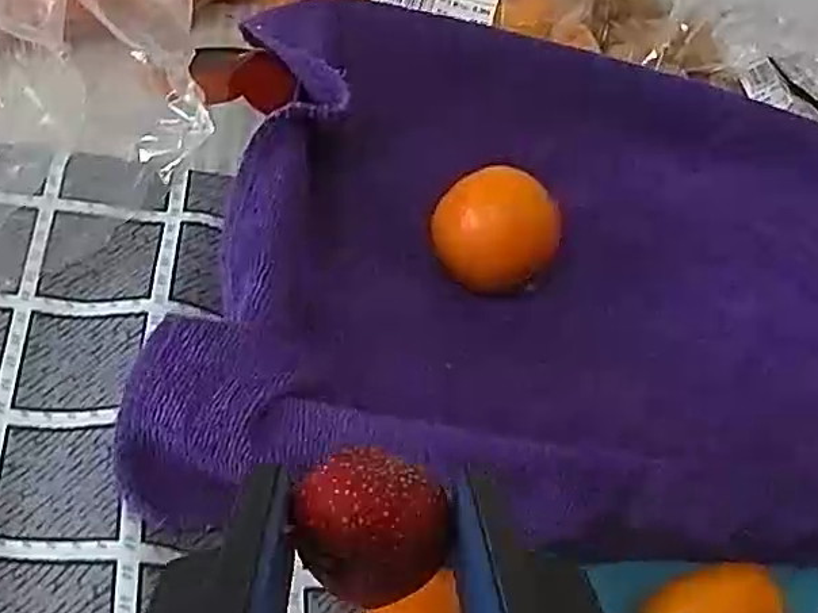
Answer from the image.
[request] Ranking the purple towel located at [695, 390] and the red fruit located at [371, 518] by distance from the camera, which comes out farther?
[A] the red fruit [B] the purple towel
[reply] [B] the purple towel
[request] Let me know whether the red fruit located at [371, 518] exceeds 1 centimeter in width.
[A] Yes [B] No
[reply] [A] Yes
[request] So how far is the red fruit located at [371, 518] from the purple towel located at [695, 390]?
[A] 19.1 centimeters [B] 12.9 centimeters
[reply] [A] 19.1 centimeters
